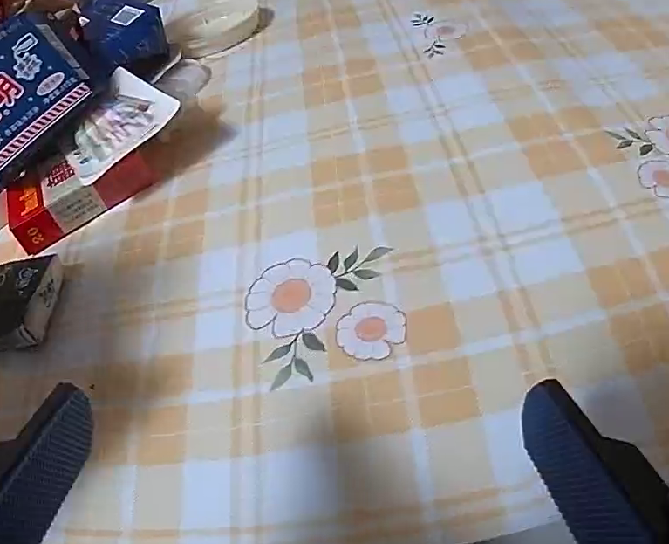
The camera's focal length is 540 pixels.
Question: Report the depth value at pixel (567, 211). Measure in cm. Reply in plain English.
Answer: The estimated depth of pixel (567, 211) from the camera is 21.8 cm.

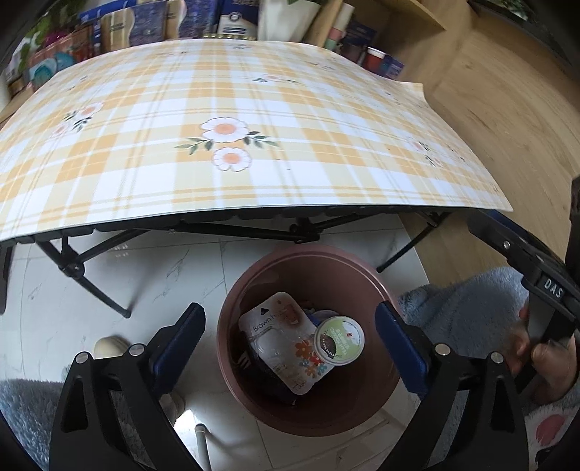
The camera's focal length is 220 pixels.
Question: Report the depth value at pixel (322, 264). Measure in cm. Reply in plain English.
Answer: The estimated depth of pixel (322, 264) from the camera is 33.7 cm.

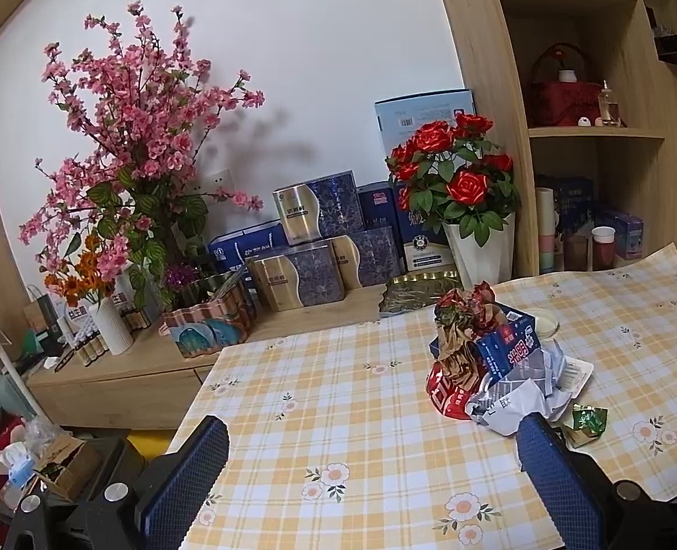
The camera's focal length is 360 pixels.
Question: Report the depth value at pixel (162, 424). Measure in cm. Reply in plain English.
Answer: The estimated depth of pixel (162, 424) from the camera is 99.4 cm.

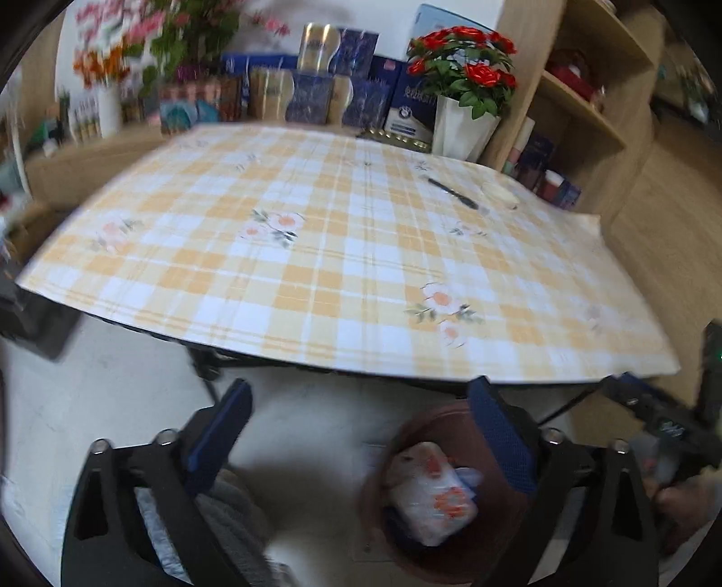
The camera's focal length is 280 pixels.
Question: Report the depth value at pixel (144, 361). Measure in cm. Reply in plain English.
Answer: The estimated depth of pixel (144, 361) from the camera is 57.5 cm.

